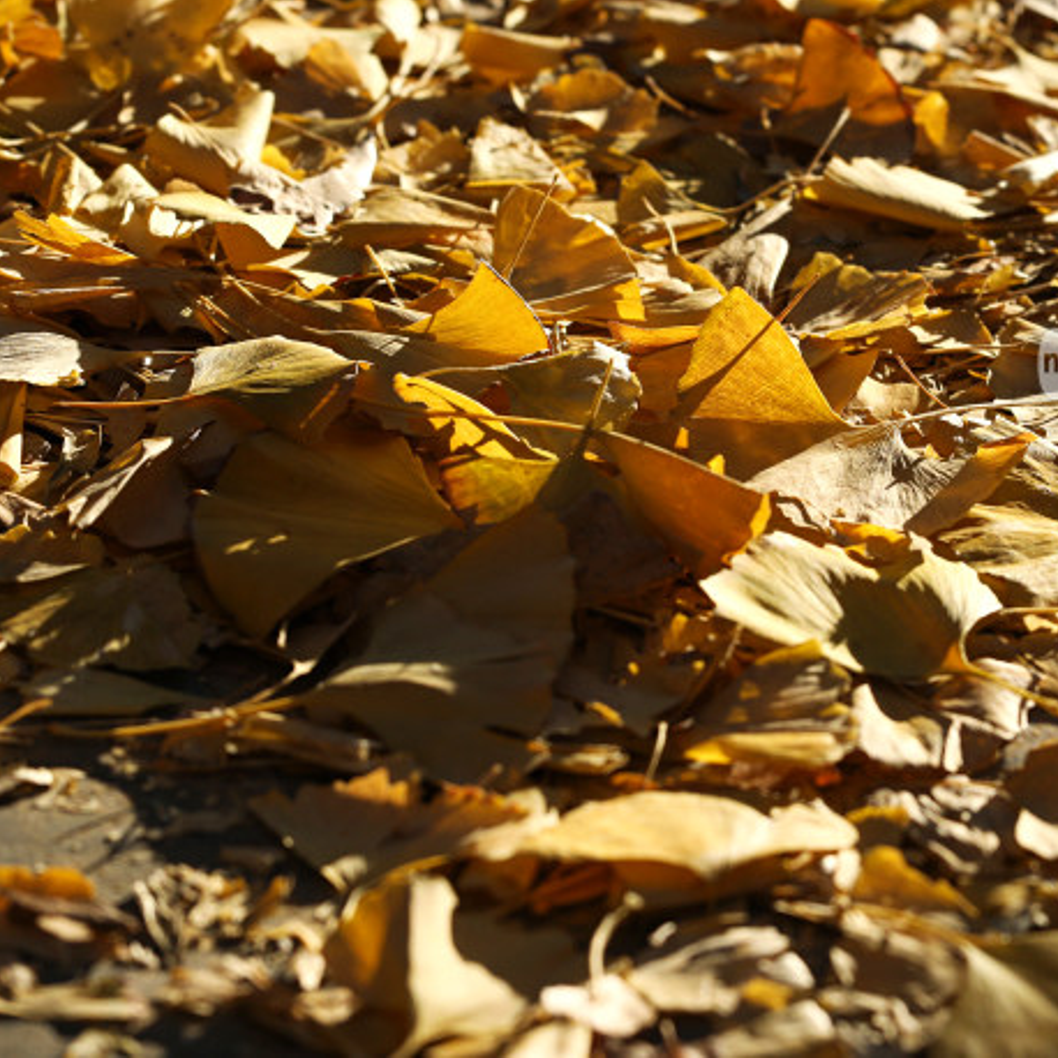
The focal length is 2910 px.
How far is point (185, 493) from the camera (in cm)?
60.3
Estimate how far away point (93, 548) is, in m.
0.595
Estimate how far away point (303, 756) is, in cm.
55.0
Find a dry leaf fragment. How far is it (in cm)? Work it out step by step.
Location: (677, 835)
Opposite edges: (479, 848), (853, 830)
Size in pixels = √((853 - 479)² + (848 - 830)²) = 374 px
Actual size ≈ 6.7 cm
Depth = focal length · actual size / size in pixels = 2910 · 6.7 / 374 = 52.1 cm
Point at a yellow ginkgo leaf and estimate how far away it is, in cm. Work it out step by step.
Location: (308, 518)
Opposite edges: (202, 564), (423, 470)
Size in pixels = √((423 - 202)² + (564 - 470)²) = 240 px
Actual size ≈ 4.9 cm
Depth = focal length · actual size / size in pixels = 2910 · 4.9 / 240 = 59.4 cm
